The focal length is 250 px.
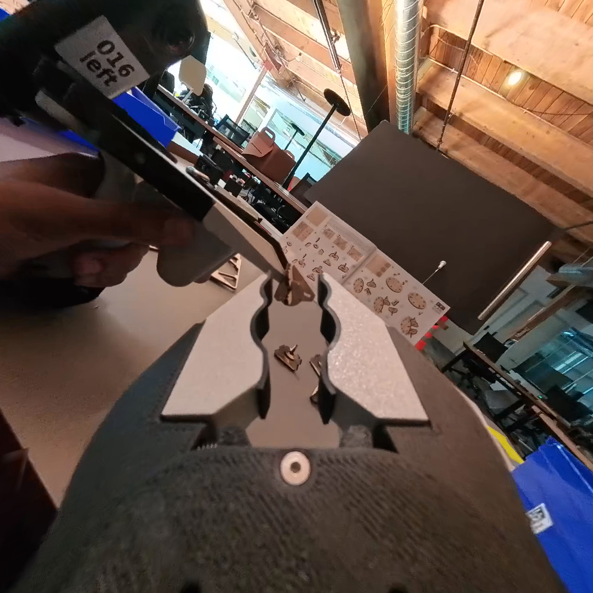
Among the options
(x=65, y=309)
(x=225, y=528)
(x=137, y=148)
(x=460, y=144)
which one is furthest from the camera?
(x=460, y=144)

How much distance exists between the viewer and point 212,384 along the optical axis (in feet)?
0.233

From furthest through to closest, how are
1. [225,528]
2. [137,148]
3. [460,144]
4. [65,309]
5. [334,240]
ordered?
[460,144]
[334,240]
[65,309]
[137,148]
[225,528]

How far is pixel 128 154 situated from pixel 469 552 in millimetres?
165

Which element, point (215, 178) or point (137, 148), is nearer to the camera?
point (137, 148)

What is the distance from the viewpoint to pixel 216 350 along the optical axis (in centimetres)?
8.2

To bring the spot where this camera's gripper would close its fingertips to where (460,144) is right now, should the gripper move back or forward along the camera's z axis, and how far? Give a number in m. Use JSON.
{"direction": "forward", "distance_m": 4.471}

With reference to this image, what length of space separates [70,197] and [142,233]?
1.34 inches

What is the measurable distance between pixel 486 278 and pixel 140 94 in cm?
78.1

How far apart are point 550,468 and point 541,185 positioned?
19.104 ft

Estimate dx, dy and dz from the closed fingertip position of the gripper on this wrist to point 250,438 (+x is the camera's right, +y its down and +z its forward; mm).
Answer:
(-33, 116, 25)

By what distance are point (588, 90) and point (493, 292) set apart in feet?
11.339

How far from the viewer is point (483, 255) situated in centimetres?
50.4

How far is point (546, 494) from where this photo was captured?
1.025 ft

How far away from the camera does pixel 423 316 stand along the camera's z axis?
1.576 feet

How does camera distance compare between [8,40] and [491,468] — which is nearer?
[491,468]

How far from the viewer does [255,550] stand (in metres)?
0.040

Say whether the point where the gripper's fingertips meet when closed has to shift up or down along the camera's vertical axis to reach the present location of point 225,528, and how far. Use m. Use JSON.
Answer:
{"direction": "down", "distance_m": 0.054}

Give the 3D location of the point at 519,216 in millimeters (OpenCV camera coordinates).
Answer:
(460, -166, 513)

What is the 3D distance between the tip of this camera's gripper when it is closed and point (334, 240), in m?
0.405

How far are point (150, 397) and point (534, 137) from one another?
509.3cm

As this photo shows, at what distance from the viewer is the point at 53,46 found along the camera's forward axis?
0.401 feet

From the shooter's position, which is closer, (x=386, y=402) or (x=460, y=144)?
(x=386, y=402)

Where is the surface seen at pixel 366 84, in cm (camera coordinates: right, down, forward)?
(101.7, -307.7, 361.6)

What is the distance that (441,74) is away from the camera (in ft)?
12.076

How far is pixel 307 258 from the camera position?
539 mm

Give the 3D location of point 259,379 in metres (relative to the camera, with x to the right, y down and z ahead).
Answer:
(-0.011, 0.024, 0.072)
